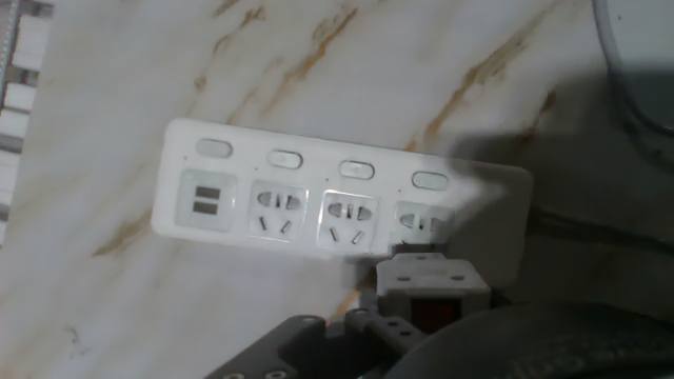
**Point [114, 301]: less than 710 mm from camera?**
Yes

**Depth reading at point [133, 286]? A rough figure will do.**
312 mm

**Could you estimate how far point [162, 179] is from the camera? A rough figure will do.**
278 mm

**Can you tell how far point [264, 262] is from the camera? A rough figure will do.**
307 mm

**What distance separates point [451, 81] from the camera? A rough figure will do.**
298 mm

**Where along the depth axis is point [198, 210], counting from the camera? A rough figure will do.**
277 mm

**How much distance lies between point [284, 152] and point [198, 210], point to point? A rough figure will do.**
61 mm

